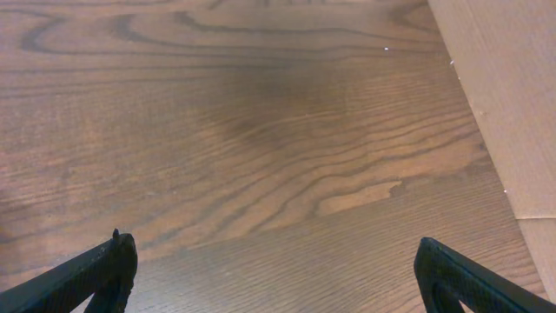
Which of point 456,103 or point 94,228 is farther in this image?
point 456,103

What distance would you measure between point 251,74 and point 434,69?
277mm

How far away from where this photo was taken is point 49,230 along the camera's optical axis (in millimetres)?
270

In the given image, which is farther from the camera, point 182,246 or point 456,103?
point 456,103

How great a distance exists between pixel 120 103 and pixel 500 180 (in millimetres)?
506

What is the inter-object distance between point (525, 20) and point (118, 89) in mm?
486

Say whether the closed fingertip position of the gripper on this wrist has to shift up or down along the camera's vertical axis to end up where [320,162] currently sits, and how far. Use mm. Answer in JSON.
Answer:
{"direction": "up", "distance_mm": 27}

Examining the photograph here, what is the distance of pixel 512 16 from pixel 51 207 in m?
0.57

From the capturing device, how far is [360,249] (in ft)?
1.07

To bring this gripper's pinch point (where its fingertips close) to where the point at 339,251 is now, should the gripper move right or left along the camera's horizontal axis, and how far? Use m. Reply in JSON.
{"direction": "right", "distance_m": 0.073}

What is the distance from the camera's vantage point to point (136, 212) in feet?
0.95

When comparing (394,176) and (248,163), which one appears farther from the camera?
(394,176)

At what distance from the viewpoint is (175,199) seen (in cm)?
30.0

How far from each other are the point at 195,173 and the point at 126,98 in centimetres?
11.5

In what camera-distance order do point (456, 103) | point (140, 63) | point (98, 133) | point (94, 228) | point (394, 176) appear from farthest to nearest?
point (456, 103) > point (394, 176) > point (140, 63) > point (98, 133) > point (94, 228)

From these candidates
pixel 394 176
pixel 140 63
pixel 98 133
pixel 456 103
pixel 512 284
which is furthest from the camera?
pixel 456 103

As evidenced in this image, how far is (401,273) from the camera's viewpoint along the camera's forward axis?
0.33 meters

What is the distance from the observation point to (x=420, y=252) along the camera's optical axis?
94mm

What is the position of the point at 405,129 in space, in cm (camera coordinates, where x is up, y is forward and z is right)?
(3.6, 38.1, 17.6)

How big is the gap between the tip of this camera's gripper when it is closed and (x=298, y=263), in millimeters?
231

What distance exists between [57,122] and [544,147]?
560 millimetres

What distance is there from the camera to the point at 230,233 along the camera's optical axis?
302 millimetres

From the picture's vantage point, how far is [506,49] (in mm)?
359

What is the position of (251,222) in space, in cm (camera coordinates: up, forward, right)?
(-7.3, 31.0, -2.6)

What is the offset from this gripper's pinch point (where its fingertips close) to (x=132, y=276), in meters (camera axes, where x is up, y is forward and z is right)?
(-0.006, 0.000, -0.048)

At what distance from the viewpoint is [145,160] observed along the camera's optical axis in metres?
0.30

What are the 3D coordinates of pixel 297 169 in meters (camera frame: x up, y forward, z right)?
(-0.016, 0.335, 0.026)
